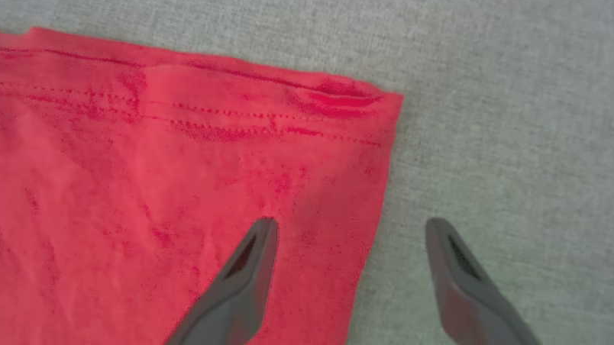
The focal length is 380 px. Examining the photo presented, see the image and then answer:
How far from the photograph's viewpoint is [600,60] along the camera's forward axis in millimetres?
130

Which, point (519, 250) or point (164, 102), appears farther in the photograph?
point (164, 102)

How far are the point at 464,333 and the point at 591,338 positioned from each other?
0.082 meters

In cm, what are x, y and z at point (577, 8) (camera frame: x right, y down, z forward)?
(10.2, -6.3, 13.5)

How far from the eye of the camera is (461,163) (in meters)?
0.129

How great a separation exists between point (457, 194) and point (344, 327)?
0.204 ft

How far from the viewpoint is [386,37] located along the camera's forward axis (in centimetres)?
14.0

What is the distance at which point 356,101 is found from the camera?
0.137 m

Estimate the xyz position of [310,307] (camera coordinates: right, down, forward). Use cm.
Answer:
(0.1, 4.8, 12.9)

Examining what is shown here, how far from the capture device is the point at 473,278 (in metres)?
0.080

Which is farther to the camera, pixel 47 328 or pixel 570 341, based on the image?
pixel 47 328

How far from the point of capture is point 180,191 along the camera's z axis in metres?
0.141

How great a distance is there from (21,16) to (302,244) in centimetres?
14.1

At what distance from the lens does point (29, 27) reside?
0.157 meters

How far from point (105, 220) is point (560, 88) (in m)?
0.174

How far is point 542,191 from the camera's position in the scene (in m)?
0.124

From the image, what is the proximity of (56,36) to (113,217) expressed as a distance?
2.89 inches

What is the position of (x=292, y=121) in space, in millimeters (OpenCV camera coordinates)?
(-5, -18, 139)

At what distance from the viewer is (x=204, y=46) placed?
0.147 meters

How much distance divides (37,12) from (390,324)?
0.586 ft
